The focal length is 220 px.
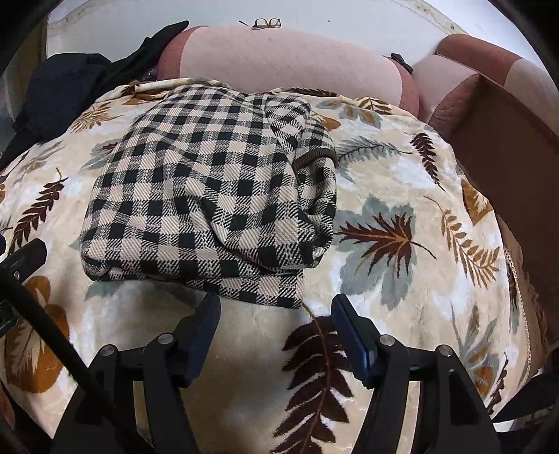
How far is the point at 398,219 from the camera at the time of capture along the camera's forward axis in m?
0.24

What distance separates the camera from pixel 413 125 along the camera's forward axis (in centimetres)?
43.0

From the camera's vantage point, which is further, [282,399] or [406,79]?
[406,79]

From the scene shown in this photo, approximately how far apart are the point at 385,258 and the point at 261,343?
14.6 cm

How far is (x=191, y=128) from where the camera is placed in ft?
0.60

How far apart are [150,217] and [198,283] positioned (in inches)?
2.52

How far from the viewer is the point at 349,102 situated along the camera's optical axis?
448mm

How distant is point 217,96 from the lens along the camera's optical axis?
0.21 metres

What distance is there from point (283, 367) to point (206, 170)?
16.1cm

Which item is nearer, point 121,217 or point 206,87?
point 121,217

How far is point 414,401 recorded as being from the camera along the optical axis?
0.11 m

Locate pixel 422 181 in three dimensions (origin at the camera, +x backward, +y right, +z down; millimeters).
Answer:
(-303, 255, -103)

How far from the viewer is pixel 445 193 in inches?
11.98

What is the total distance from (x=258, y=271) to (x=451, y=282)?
22.4cm

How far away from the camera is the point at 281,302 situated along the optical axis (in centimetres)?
15.0

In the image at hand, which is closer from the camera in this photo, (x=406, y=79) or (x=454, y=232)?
(x=454, y=232)

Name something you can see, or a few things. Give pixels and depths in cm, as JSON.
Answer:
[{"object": "leaf-print blanket", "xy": [402, 182], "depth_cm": 28.8}, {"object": "folded checked garment", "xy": [210, 196], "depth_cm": 14.5}]

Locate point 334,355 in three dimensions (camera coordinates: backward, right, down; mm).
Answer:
(-136, 43, 84)
